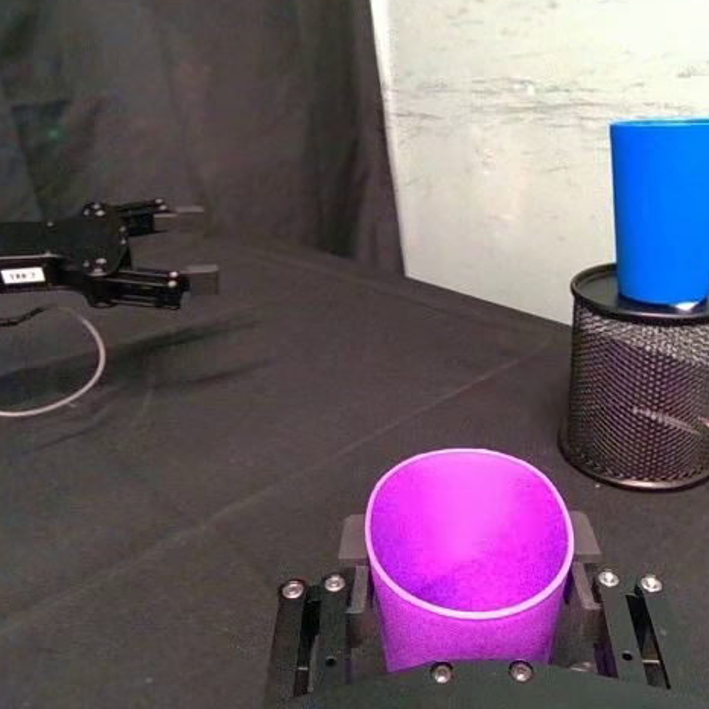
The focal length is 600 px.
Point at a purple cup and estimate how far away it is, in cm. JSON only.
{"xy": [469, 527], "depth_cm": 17.0}
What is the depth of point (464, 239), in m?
0.997
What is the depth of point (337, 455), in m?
0.356
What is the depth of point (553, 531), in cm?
15.4
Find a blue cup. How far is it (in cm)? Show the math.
Pixel: (677, 168)
Edge pixels: (682, 119), (682, 303)
Span in the image = 303 - 119 = 184 px
Physical span ≈ 8.4 cm
Depth = focal length × physical span / span in the image = 600 × 8.4 / 184 = 27.4 cm
